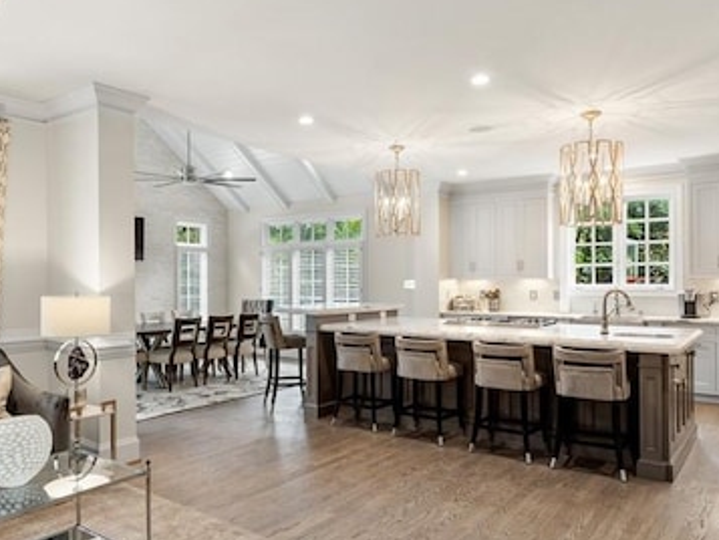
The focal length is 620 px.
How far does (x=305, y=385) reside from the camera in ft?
21.8

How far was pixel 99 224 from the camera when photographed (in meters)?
4.29

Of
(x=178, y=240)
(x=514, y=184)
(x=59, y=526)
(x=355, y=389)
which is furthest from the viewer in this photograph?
(x=178, y=240)

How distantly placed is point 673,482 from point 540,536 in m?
1.53

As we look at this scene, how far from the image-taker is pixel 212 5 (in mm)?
3160

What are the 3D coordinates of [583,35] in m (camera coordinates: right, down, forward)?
(1.25, -1.33, 3.81)

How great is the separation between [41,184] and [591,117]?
452 cm

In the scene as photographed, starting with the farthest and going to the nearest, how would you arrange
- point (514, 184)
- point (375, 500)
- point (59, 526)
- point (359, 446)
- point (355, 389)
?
point (514, 184), point (355, 389), point (359, 446), point (375, 500), point (59, 526)

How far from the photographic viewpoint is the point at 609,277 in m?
8.44

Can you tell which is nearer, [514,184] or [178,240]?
[514,184]

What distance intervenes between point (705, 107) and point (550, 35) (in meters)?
2.34

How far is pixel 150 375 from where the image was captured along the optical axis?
28.0 feet

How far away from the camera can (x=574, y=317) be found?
809 centimetres

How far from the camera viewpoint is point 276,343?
6482mm

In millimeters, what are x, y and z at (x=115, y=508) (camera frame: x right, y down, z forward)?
(-1483, 1452, 3513)

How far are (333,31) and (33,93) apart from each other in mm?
2382

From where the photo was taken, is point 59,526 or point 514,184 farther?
point 514,184

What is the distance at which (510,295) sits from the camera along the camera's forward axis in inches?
364

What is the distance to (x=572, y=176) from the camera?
5222mm

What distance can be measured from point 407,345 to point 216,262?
7.08 metres

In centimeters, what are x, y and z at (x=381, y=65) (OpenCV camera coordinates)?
(12, -134, 420)

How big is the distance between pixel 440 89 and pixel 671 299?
194 inches

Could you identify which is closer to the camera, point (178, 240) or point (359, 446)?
point (359, 446)
